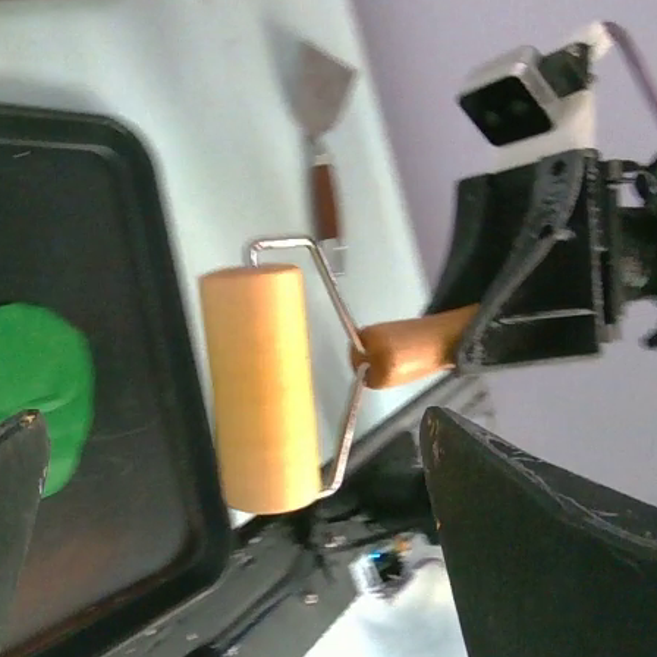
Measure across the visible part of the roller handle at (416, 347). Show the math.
True size: about 2.6 cm
Edge pixels: (411, 320), (423, 377)
Size in the image = sqrt((423 - 411)^2 + (377 - 320)^2) = 58 px
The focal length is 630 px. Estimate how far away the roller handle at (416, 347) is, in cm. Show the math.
Depth = focal length * true size / size in the image = 630 * 2.6 / 58 = 28.2 cm
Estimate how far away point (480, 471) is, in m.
0.11
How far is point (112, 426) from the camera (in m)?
0.43
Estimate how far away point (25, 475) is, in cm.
13.2
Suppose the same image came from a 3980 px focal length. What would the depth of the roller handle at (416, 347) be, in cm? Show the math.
Depth = focal length * true size / size in the image = 3980 * 2.6 / 58 = 178.4 cm
